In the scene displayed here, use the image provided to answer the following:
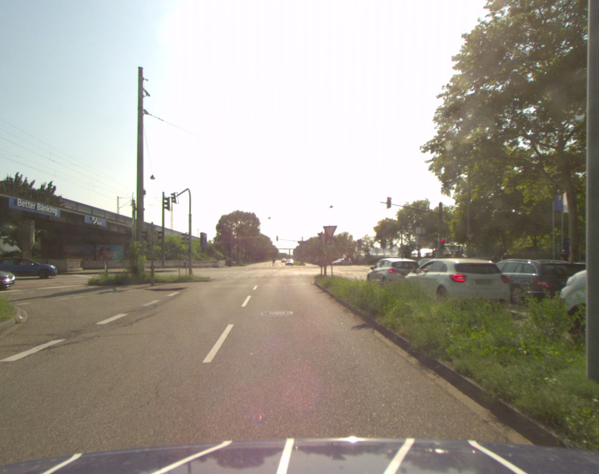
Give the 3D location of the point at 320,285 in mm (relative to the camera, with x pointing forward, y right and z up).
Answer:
(17096, 977, -2422)

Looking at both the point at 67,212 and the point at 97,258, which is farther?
the point at 97,258

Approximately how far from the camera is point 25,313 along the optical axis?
11.0 meters

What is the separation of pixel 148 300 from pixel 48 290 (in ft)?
25.6

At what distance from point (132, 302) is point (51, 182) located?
60.6m

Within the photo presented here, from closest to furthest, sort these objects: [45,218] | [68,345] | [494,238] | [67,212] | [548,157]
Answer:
[68,345] < [548,157] < [45,218] < [67,212] < [494,238]

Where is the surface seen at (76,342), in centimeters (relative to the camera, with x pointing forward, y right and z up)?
(718, -470, -221)

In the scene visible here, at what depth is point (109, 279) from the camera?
66.4ft

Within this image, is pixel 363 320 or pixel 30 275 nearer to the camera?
pixel 363 320

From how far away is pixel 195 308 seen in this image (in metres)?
11.5

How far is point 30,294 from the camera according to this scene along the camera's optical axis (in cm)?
1602

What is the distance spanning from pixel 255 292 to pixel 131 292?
6.10 m

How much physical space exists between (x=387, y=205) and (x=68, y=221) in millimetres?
33278

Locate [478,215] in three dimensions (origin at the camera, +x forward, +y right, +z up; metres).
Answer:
(52.80, 26.05, 2.93)

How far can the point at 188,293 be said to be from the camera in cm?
1612

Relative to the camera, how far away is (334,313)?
10161 millimetres

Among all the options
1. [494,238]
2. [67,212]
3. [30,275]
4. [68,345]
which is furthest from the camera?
[494,238]

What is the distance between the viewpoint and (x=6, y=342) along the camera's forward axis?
7.19 meters

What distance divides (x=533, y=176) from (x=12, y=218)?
1717 inches

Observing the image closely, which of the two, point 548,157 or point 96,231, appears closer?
point 548,157

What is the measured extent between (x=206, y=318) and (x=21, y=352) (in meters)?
4.19

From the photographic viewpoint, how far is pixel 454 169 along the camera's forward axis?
2243cm

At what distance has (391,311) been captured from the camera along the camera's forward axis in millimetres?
7873
